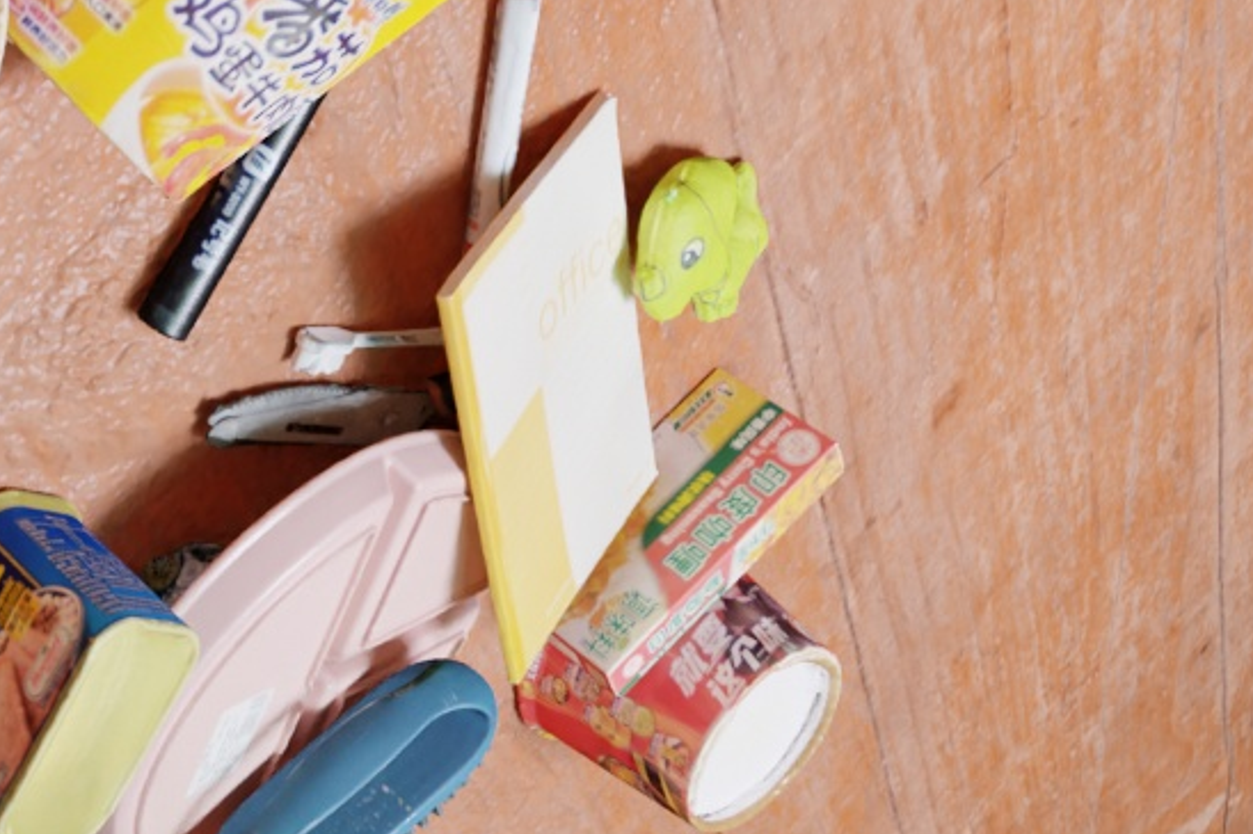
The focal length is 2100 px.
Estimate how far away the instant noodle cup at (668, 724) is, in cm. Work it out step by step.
Opposite edges: (556, 639), (765, 804)
Physical span across the view ~ 13.2 cm
Span in the image = sqrt((765 - 556)**2 + (804 - 639)**2) = 266 px
Distance = focal length * physical span / span in the image = 2100 * 13.2 / 266 = 104.2 cm
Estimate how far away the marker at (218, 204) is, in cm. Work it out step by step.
Opposite edges: (315, 98), (174, 339)
Physical span across the view ~ 9.7 cm
Span in the image = sqrt((315 - 174)**2 + (339 - 98)**2) = 279 px
Distance = focal length * physical span / span in the image = 2100 * 9.7 / 279 = 73.0 cm
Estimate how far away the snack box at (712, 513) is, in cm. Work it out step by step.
Opposite edges: (782, 408), (544, 657)
Physical span across the view ~ 16.1 cm
Span in the image = sqrt((782 - 544)**2 + (657 - 408)**2) = 344 px
Distance = focal length * physical span / span in the image = 2100 * 16.1 / 344 = 98.3 cm
